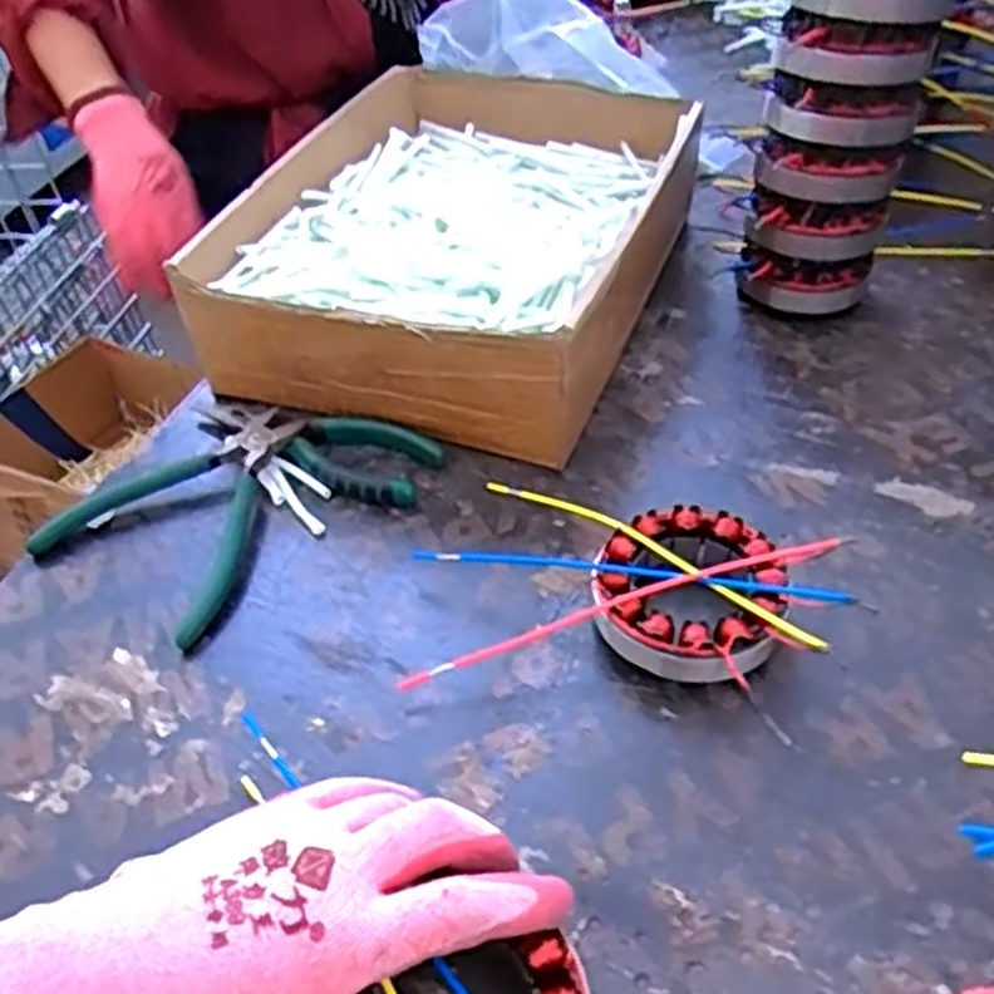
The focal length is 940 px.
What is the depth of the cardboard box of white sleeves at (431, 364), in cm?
62.9
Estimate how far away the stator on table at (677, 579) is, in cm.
43.9
